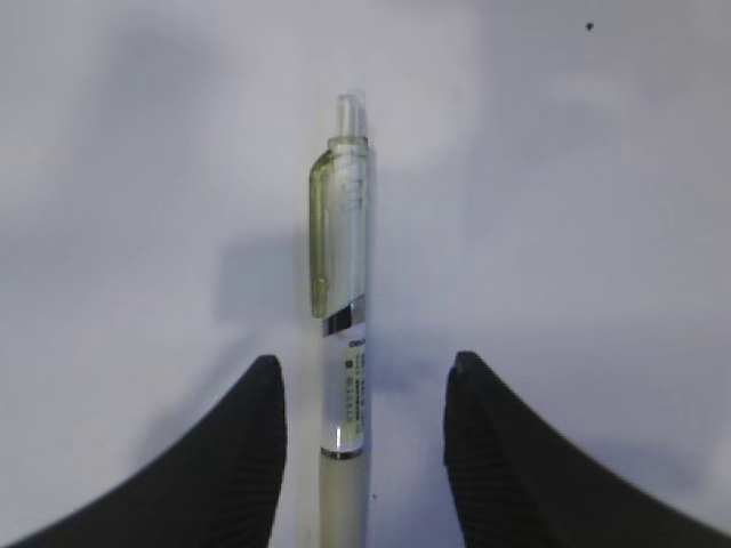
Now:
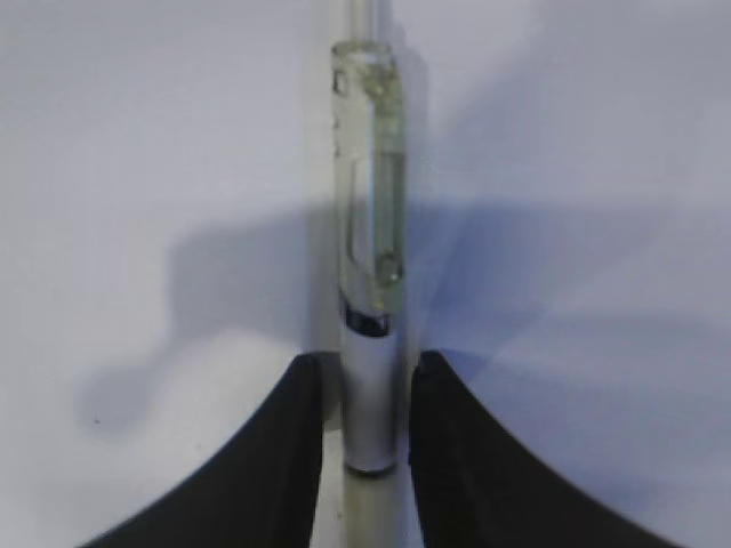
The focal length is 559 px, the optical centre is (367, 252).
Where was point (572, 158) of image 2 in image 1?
[442, 317]
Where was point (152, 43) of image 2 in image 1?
[145, 257]
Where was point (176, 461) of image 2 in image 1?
out of view
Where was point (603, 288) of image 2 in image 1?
hidden
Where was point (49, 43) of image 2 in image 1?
[69, 260]
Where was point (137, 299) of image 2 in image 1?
[126, 445]
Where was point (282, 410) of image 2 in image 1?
on the gripper
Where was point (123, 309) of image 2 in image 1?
[115, 455]
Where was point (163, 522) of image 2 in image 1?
on the gripper
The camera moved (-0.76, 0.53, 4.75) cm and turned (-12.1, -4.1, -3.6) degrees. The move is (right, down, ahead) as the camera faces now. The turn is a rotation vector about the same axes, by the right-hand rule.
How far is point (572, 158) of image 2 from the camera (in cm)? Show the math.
Same point in image 1: (442, 317)
Lens distortion: small
With the camera's turn undone = (442, 317) rotated by (12.1, 4.1, 3.6) degrees = (482, 204)
Parallax in x = 482 - 572 = -90 px
Pixels from centre = 482 - 367 = 115 px
Depth = (focal length * move right - pixels from centre * move ahead) / parallax = (559 * (-0.76) - 115 * 4.75) / (-90) = (-424.84 - 546.25) / (-90) = -971.09 / (-90) = 10.8 cm
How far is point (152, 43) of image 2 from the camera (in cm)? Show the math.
Same point in image 1: (145, 257)
Lens distortion: small
With the camera's turn undone = (145, 257) rotated by (12.1, 4.1, 3.6) degrees = (190, 126)
Parallax in y = 126 - 43 = 83 px
Pixels from centre = 126 - 252 = -126 px
Depth = (focal length * move down - pixels from centre * move ahead) / parallax = (559 * 0.53 - (-126) * 4.75) / 83 = (296.27 - (-598.5)) / 83 = 894.77 / 83 = 10.8 cm
